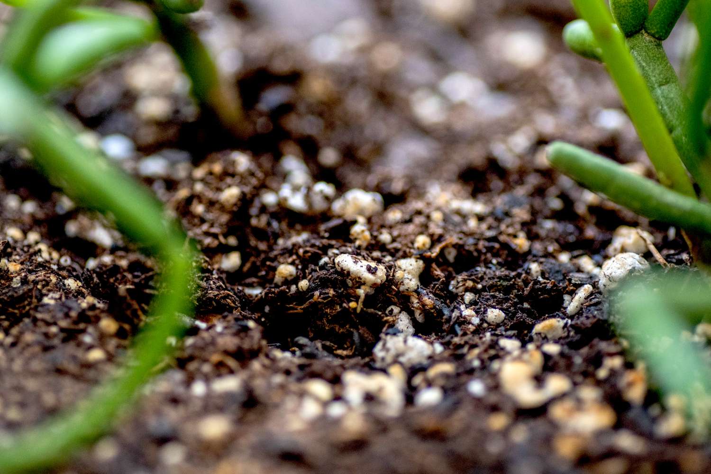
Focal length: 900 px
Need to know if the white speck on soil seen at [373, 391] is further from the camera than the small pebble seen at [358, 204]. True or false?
False
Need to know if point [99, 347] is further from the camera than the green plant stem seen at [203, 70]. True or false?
False
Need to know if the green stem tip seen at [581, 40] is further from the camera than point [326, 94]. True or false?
False
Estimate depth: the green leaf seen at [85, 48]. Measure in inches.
3.0
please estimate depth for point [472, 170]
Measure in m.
0.091
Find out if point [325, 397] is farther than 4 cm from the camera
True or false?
True
